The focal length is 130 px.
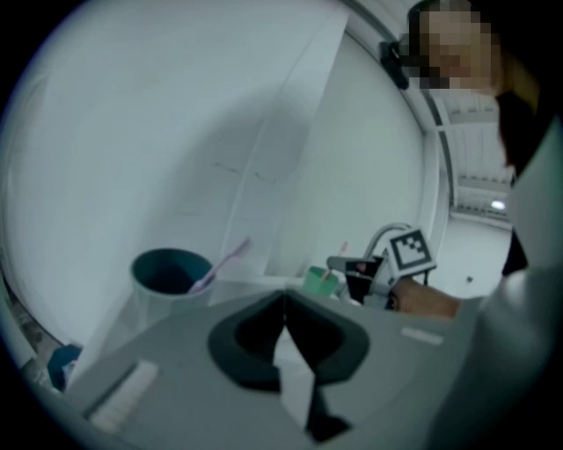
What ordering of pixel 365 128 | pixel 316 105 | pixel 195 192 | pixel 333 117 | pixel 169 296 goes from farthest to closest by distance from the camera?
pixel 365 128 > pixel 333 117 > pixel 316 105 > pixel 195 192 > pixel 169 296

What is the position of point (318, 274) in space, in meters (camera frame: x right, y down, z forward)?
(0.080, 0.110, 0.275)

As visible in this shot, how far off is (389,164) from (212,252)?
939 millimetres

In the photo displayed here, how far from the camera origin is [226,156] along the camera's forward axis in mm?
205

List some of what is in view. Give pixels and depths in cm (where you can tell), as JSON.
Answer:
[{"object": "purple toothbrush", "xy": [219, 264]}, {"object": "dark teal cup", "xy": [166, 274], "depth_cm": 12.1}]

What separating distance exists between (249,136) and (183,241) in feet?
0.729

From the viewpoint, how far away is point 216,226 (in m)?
0.220

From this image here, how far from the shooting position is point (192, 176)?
0.625 feet

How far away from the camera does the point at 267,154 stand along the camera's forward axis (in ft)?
0.757

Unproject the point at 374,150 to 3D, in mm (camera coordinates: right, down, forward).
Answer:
(471, -381, 549)

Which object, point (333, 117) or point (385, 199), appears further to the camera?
point (385, 199)

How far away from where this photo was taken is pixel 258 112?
0.680ft

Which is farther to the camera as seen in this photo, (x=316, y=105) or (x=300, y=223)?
(x=300, y=223)

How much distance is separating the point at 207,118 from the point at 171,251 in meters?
0.226

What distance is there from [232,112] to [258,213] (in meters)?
0.198

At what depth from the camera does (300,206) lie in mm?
440

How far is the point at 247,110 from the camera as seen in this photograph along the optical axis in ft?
0.656

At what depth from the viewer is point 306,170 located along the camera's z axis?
426mm
